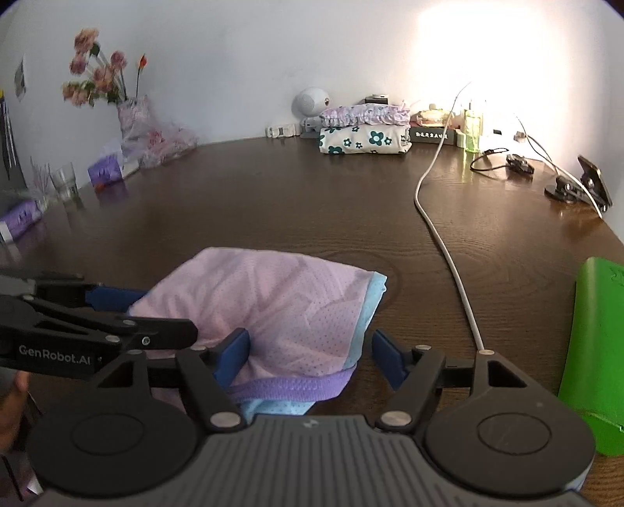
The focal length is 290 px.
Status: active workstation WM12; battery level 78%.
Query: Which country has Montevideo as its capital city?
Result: Uruguay
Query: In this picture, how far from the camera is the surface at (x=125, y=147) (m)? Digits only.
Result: 0.67
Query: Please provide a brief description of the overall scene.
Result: A dark wooden table stands against a pale wall, with a folded pastel cloth lying near the jaws of a black gripper. Flowers, glasses, patterned pouches and several small items are arranged towards the back of the table. A white cable runs across the surface, and a bright light shines on the wall at the upper right.
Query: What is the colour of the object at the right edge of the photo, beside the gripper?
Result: Bright green
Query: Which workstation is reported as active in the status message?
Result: The active workstation is WM12.
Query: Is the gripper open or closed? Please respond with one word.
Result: Open
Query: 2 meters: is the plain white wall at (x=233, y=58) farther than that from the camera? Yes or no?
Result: No
